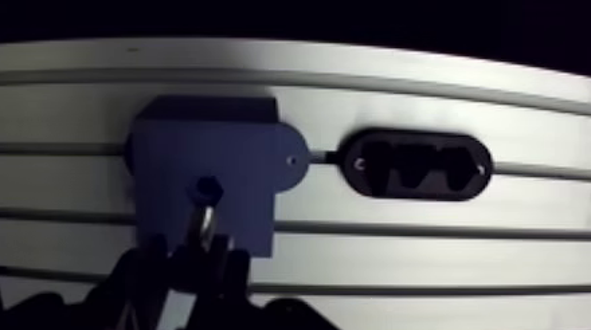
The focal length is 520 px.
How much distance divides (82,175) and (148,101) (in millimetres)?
71

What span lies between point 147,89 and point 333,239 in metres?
0.161

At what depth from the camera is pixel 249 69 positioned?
31.6cm

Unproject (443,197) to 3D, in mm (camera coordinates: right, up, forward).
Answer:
(98, -21, 331)

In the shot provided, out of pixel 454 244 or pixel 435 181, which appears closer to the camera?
pixel 435 181

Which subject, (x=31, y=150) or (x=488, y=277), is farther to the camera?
(x=488, y=277)

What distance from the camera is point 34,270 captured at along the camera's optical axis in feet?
1.185

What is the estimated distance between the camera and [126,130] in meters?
0.323

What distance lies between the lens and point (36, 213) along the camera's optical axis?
1.130 ft

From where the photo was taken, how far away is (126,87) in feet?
1.031

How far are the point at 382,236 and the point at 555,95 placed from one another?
0.161 metres

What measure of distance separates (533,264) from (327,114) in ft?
0.670

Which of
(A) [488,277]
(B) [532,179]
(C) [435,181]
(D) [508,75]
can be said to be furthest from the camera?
(A) [488,277]

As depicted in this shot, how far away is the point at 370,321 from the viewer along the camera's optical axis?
37.7cm

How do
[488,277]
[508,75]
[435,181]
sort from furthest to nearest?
[488,277] → [508,75] → [435,181]

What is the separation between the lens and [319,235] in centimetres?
35.2

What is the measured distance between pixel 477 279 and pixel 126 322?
1.011 feet

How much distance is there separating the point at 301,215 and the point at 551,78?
0.655ft

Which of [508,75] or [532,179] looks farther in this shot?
[532,179]

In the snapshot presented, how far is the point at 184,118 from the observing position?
0.847 feet

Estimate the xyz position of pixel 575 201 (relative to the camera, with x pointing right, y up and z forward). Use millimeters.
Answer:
(216, -25, 354)

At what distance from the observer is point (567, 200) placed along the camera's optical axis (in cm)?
35.3

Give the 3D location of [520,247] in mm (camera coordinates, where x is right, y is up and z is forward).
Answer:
(172, -61, 363)
